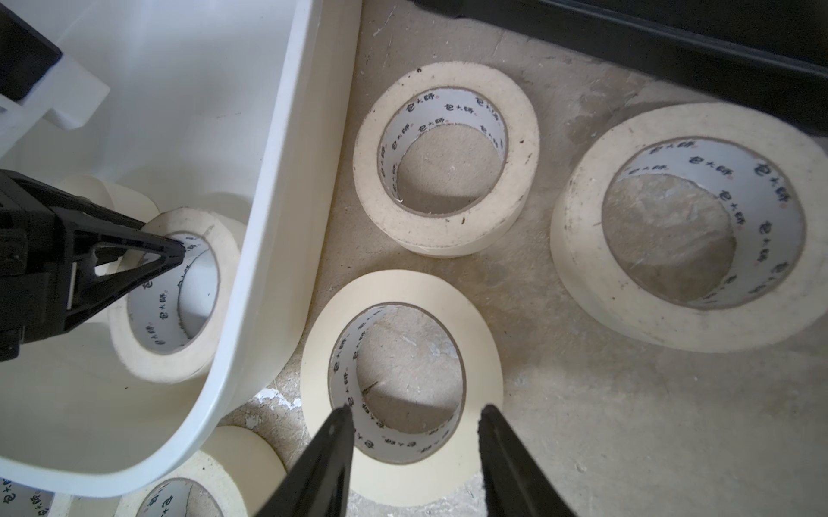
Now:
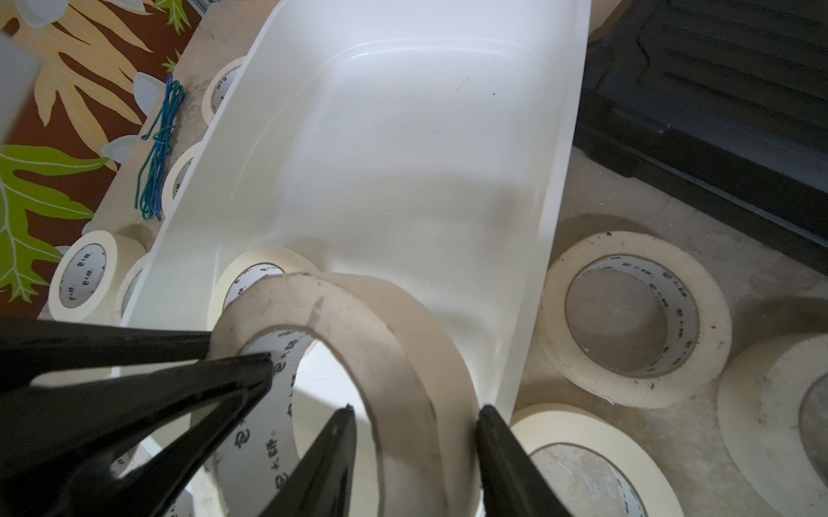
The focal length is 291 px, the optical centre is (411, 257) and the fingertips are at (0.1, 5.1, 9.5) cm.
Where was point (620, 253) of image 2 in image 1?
[431, 87]
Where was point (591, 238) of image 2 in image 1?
[402, 79]
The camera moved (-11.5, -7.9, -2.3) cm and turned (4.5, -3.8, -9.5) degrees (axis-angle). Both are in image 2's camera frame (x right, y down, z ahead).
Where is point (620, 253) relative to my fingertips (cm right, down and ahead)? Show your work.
Same point in image 1: (431, 87)
Lens distortion: small
With the camera's turn undone = (431, 87) rotated by (-4.5, 3.8, 9.5) degrees = (474, 122)
Parallax in x = 474 - 620 = -146 px
Pixels from centre = 474 - 411 = 63 px
Depth = (focal length * move right - pixels from centre * move ahead) / parallax = (291 * (-11.5) - 63 * (-2.3)) / (-146) = (-3346.5 - (-144.9)) / (-146) = -3201.6 / (-146) = 21.9 cm
Right of the camera = (x - centre x) * depth / focal length = (620 - 411) * 21.9 / 291 = 15.7 cm
Down from the camera = (y - centre y) * depth / focal length = (253 - 257) * 21.9 / 291 = -0.3 cm
From the fingertips = (right, down, depth) - fingertips = (15.7, -0.3, 21.9) - (0.1, 5.1, 9.5) = (15.6, -5.4, 12.4) cm
Between the fingers? no
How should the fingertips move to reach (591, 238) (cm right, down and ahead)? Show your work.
Same point in image 1: (402, 79)
Lens distortion: small
With the camera's turn undone = (402, 79) rotated by (-4.5, 3.8, 9.5) degrees = (448, 111)
Parallax in x = 448 - 591 = -143 px
Pixels from centre = 448 - 411 = 37 px
Depth = (focal length * move right - pixels from centre * move ahead) / parallax = (291 * (-11.5) - 37 * (-2.3)) / (-143) = (-3346.5 - (-85.1)) / (-143) = -3261.4 / (-143) = 22.8 cm
Right of the camera = (x - centre x) * depth / focal length = (591 - 411) * 22.8 / 291 = 14.1 cm
Down from the camera = (y - centre y) * depth / focal length = (238 - 257) * 22.8 / 291 = -1.5 cm
From the fingertips = (right, down, depth) - fingertips = (14.1, -1.5, 22.8) - (0.1, 5.1, 9.5) = (14.0, -6.6, 13.3) cm
Between the fingers? no
